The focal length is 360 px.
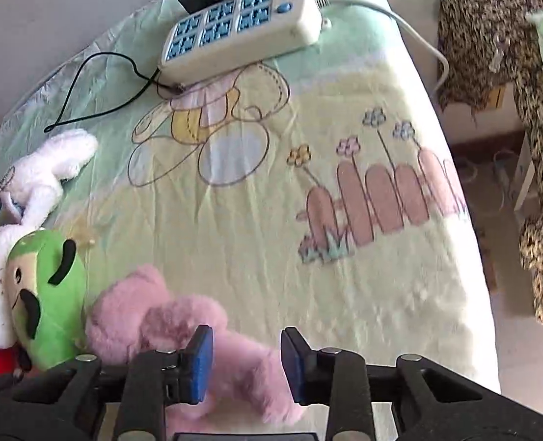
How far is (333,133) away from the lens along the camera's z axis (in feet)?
0.860

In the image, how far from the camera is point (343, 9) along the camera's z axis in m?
0.314

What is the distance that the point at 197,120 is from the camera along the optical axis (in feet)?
1.091

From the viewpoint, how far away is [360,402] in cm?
6.7

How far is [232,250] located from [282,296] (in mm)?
52

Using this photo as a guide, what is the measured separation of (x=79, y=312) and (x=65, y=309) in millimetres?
16

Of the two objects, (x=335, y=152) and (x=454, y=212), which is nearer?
(x=454, y=212)

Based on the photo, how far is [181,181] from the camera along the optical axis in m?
0.307

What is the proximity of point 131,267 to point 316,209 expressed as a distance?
16.3 cm

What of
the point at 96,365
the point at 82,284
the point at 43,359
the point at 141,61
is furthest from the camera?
the point at 141,61

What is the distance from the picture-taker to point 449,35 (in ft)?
1.782

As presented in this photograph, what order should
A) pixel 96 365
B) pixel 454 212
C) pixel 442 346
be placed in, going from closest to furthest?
pixel 96 365 < pixel 442 346 < pixel 454 212

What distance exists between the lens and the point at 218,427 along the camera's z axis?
0.197m

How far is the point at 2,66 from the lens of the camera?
547 mm

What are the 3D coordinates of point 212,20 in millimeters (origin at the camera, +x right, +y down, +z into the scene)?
(-59, -212, 342)

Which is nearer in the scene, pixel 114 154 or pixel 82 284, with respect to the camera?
pixel 82 284

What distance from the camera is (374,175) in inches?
9.21

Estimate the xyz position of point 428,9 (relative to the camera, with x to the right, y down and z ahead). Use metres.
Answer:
(0.289, -0.386, 0.543)

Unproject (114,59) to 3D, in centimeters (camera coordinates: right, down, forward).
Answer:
(-22.9, -24.4, 47.3)

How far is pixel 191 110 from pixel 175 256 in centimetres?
15.2

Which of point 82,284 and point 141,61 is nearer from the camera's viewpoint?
point 82,284

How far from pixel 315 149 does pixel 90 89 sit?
39.1 cm

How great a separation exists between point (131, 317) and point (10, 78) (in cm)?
68.9
